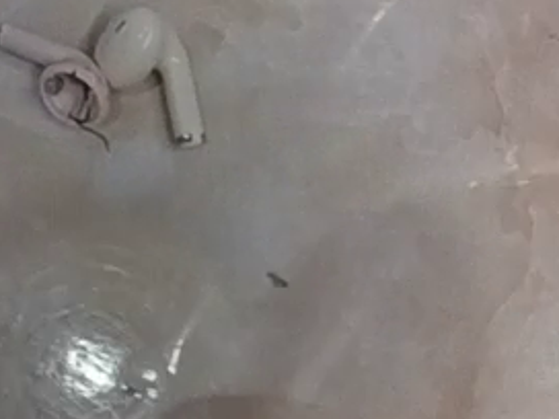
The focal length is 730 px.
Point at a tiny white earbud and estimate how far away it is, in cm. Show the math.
Pixel: (136, 44)
Opposite edges: (108, 25), (203, 119)
Size in pixels = sqrt((203 - 108)^2 + (119 - 25)^2) = 134 px
True size: about 2.8 cm
Distance from the camera = focal length * true size / size in pixels = 730 * 2.8 / 134 = 15.3 cm
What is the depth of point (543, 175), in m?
0.149
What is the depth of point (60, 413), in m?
0.141
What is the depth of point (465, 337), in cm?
14.3
